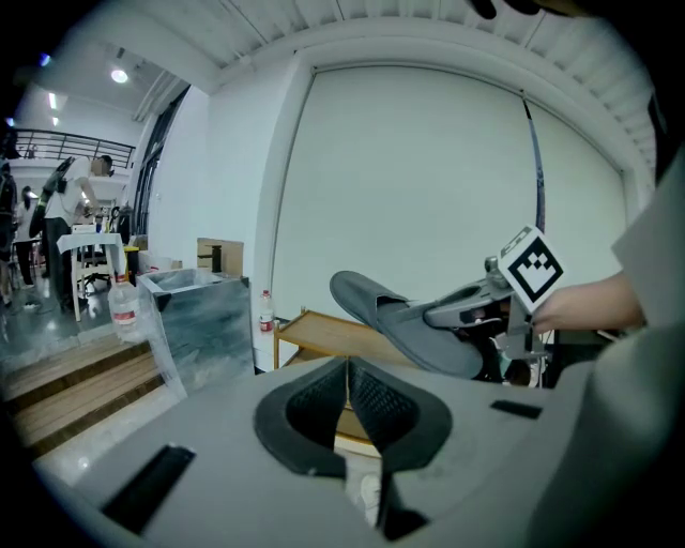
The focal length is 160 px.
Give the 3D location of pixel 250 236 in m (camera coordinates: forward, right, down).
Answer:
(0.880, -0.556, -0.222)

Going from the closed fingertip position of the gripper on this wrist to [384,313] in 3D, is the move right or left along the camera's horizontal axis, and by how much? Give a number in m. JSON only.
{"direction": "right", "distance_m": 0.061}

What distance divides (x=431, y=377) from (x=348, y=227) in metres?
0.909

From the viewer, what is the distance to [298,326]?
698 millimetres

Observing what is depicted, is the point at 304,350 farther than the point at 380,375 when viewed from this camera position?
Yes

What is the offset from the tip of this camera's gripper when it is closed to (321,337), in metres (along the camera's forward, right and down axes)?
(0.541, -0.099, 0.223)

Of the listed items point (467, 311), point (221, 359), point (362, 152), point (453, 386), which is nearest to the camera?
point (453, 386)

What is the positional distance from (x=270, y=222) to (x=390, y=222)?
738 millimetres

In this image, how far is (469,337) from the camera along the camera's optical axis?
0.641 feet

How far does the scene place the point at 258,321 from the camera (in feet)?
3.234

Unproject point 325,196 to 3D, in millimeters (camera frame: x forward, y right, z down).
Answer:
(926, -106, -469)

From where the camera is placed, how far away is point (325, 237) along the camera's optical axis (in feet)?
3.129

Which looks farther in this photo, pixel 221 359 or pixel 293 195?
pixel 293 195

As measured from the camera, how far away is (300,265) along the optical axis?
1011 mm

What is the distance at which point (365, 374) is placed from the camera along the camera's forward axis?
0.086 metres

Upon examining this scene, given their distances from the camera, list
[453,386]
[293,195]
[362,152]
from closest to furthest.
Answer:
1. [453,386]
2. [362,152]
3. [293,195]

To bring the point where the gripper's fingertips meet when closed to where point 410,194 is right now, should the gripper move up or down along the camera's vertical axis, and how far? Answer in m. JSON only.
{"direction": "up", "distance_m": 0.497}

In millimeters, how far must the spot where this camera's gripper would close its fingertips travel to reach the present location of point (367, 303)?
167

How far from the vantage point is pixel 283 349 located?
0.944m

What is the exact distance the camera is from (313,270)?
995mm

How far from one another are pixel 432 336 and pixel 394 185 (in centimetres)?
87.2

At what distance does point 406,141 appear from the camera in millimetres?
772

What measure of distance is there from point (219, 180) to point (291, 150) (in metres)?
0.581

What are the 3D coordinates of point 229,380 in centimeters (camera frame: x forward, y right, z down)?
(75.8, -70.1, 66.7)

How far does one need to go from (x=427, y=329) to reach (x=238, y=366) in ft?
3.716

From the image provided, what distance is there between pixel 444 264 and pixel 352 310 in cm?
77.0

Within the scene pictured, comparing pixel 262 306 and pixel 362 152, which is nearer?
pixel 362 152
